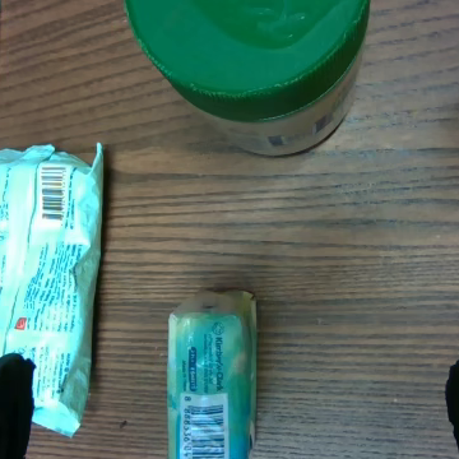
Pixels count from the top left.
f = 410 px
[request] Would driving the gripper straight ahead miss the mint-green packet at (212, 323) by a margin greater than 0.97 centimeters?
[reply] yes
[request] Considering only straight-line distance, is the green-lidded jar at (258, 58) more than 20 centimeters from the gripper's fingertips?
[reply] no
